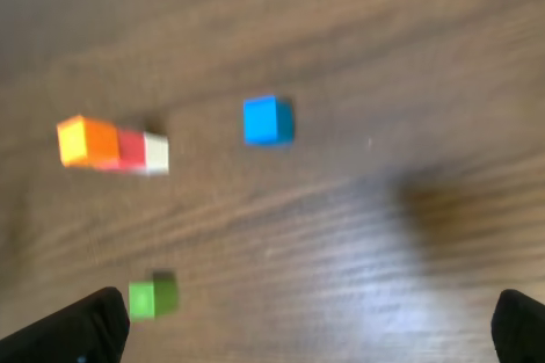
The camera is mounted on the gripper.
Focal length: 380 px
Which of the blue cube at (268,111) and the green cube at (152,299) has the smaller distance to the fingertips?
the blue cube

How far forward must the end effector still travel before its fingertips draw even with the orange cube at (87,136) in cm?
about 16.4 cm

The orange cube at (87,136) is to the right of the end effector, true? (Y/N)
N

